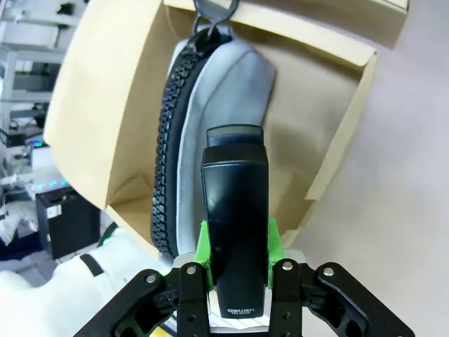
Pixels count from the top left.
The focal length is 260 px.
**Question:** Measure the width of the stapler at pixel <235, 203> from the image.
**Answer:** Around 26 mm, I'd say.

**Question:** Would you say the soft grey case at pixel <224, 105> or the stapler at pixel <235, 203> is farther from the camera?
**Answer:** The soft grey case sits farther back.

